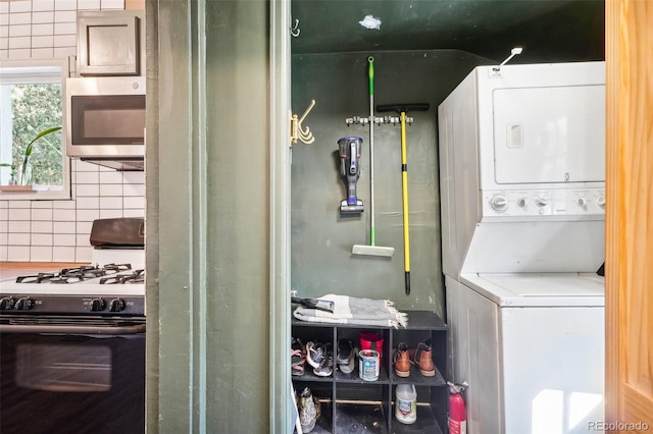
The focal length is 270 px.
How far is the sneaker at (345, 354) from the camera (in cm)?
155.6
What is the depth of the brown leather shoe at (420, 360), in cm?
151.0
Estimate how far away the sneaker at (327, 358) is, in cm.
148.0
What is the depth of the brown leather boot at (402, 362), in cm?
150.7
